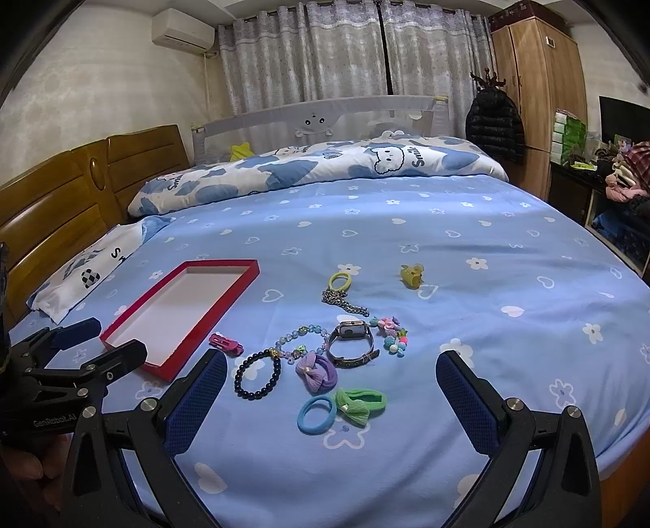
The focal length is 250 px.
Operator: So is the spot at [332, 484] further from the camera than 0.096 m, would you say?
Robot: Yes.
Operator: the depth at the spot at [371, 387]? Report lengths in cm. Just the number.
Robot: 23.8
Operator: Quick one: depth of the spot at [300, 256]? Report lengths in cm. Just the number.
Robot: 51.0
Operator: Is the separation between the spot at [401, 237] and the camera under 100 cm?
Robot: Yes.
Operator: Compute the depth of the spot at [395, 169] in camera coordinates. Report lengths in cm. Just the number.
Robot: 103.9
